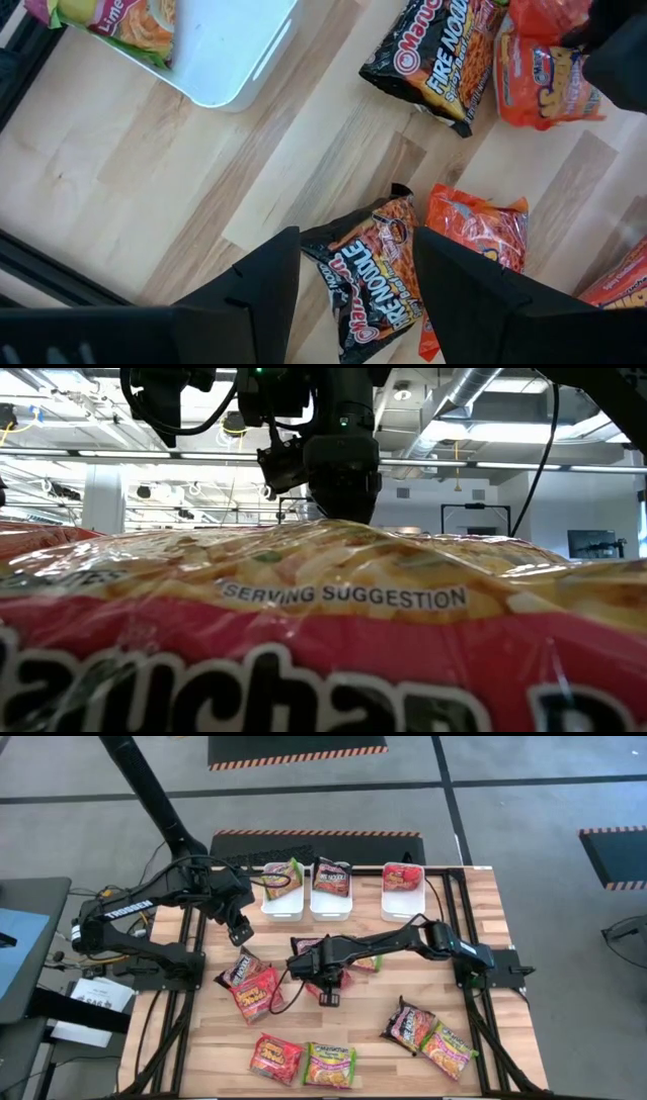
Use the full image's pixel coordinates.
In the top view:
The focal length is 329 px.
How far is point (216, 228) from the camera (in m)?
0.326
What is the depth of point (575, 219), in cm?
35.1
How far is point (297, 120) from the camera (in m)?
0.327
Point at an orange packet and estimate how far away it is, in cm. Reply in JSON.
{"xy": [477, 227], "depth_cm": 29.1}
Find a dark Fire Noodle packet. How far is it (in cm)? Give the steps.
Location: (369, 288)
Edge pixels: (354, 212), (395, 338)
Apparent size = √((395 − 354)² + (338 − 212)²) = 133 px
Real size ≈ 12.5 cm
Distance = focal length × real size / apparent size = 329 × 12.5 / 133 = 30.9 cm
